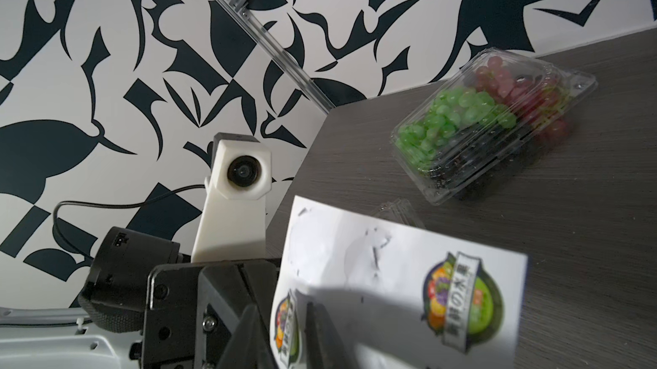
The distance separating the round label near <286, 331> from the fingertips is 0.7 cm.
